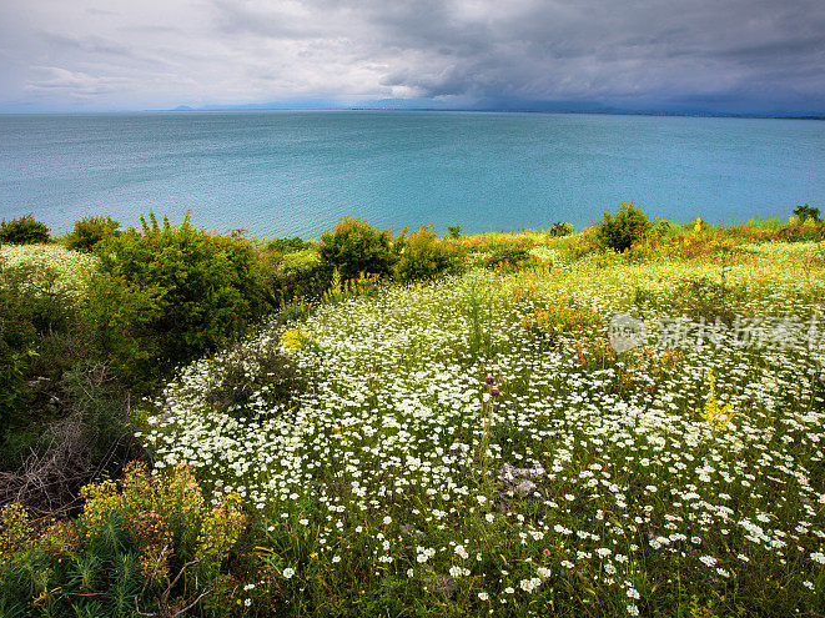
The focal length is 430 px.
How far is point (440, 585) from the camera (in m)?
3.387
